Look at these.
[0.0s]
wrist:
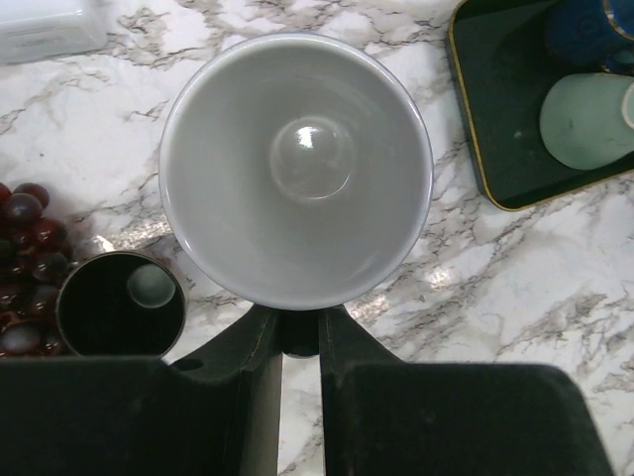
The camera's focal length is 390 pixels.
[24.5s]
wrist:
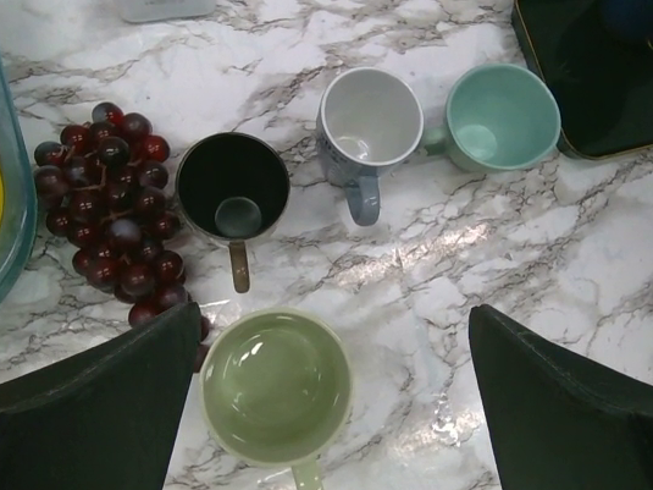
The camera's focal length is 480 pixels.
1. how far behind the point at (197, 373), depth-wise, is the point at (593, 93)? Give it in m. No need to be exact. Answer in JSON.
{"result_m": 0.11}
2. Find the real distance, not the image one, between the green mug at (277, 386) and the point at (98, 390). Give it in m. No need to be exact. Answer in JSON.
{"result_m": 0.26}
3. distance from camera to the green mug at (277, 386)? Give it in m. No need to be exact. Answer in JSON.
{"result_m": 0.34}
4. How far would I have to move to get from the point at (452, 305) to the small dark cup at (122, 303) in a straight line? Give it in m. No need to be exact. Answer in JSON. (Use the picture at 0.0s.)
{"result_m": 0.27}
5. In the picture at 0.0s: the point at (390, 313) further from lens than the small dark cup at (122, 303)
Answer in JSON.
{"result": true}
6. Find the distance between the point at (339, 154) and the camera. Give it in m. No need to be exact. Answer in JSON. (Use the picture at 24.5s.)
{"result_m": 0.31}
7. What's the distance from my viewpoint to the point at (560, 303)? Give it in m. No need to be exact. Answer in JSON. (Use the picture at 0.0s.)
{"result_m": 0.38}
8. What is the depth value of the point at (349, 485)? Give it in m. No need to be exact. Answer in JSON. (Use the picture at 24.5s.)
{"result_m": 0.35}
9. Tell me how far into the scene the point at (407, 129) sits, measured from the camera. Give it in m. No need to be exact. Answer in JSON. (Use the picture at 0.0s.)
{"result_m": 0.10}
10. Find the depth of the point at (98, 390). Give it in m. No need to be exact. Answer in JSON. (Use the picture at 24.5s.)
{"result_m": 0.09}
